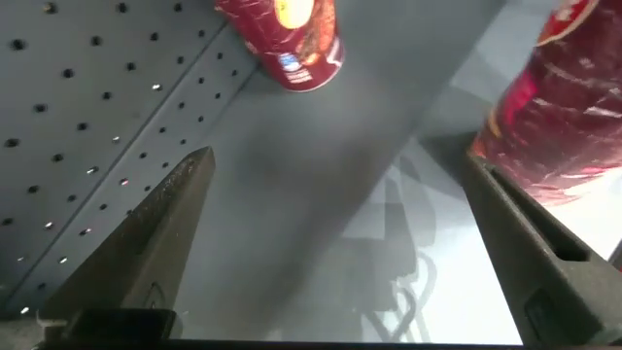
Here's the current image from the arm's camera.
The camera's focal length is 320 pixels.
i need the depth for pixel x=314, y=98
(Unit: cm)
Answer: 26.4 centimetres.
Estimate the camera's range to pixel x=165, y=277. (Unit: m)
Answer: 0.086 metres.
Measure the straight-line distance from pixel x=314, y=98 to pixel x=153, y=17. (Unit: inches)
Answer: 5.0 inches.
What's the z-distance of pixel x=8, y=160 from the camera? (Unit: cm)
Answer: 17.8 centimetres.
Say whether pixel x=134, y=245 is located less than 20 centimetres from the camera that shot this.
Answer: Yes.
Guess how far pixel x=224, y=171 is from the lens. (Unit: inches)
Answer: 10.5 inches.
